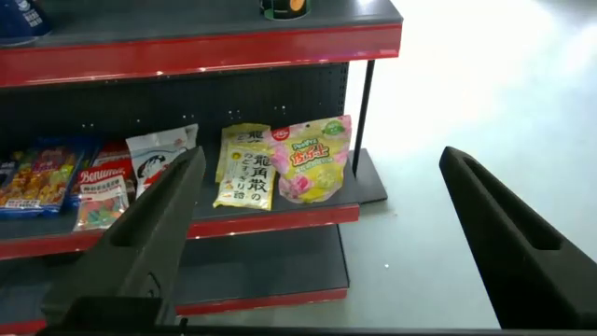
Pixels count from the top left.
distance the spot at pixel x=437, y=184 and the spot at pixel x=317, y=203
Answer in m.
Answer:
Estimated: 1.016 m.
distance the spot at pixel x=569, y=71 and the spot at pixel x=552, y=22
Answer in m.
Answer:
Estimated: 0.615 m.
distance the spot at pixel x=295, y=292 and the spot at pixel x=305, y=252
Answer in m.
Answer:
Estimated: 0.134 m.
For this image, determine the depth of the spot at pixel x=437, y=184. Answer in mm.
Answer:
1497 mm.
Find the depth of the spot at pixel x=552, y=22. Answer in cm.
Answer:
Roughly 239.9 cm from the viewpoint.
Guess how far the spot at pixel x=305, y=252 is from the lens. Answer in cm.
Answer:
104.2 cm.
